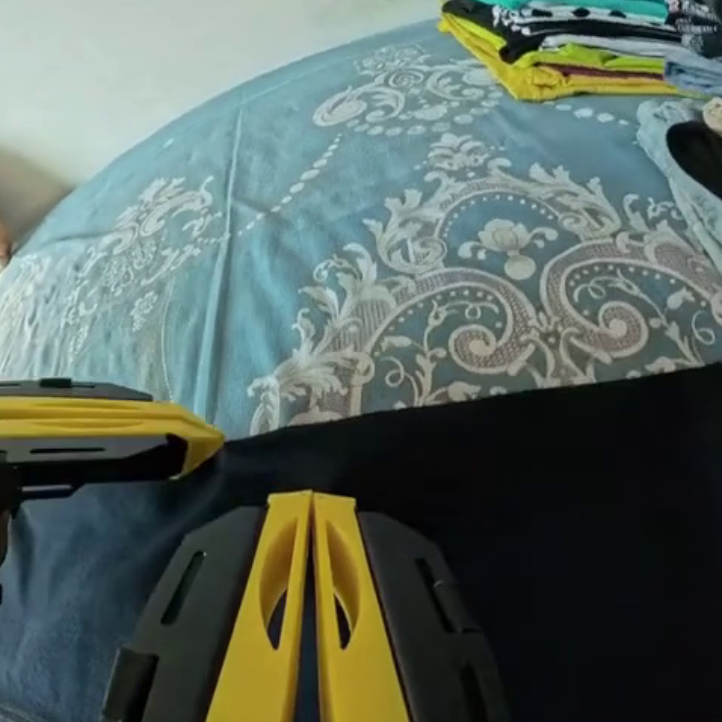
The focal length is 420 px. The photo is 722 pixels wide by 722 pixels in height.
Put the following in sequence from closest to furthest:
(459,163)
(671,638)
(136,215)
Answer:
(671,638) < (459,163) < (136,215)

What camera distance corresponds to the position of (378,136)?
0.510m

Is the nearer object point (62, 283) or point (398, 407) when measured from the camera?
point (398, 407)

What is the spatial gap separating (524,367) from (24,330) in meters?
0.835

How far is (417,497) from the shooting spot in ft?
0.744

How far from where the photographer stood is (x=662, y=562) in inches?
6.49

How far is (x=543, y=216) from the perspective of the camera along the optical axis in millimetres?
342

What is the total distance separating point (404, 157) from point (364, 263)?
0.172 metres

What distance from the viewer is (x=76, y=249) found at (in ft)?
2.422

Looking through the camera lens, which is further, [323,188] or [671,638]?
[323,188]

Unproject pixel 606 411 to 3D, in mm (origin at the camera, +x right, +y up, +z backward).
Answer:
(138, -19, -222)

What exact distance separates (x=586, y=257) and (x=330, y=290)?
204 millimetres

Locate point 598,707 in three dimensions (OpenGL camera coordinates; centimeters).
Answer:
(11.8, -14.4, -13.4)

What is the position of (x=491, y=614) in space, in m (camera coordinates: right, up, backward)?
(0.068, -0.117, -0.177)

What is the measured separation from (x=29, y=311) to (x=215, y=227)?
49.1 centimetres

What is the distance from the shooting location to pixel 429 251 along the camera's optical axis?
35.5 centimetres

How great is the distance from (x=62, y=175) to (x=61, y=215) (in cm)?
14.0

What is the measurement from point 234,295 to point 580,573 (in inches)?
14.69

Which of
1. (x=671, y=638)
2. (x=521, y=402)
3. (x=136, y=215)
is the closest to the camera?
(x=671, y=638)

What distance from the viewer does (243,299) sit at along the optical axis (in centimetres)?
40.7

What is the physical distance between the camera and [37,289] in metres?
0.744

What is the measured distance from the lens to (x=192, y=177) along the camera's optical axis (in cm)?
66.3

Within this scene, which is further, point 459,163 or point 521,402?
point 459,163
